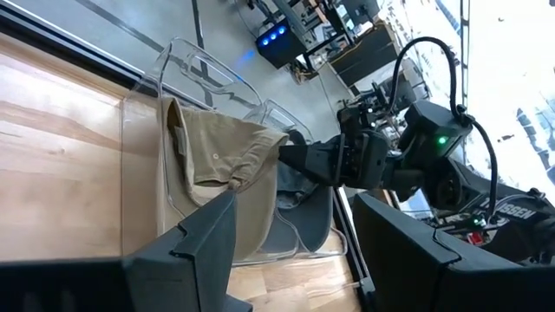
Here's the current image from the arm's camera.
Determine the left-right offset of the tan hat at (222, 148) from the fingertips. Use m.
0.09 meters to the left
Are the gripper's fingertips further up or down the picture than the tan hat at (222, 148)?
down
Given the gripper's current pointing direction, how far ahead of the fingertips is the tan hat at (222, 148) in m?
0.29 meters
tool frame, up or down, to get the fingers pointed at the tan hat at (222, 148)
down
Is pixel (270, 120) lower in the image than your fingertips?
no
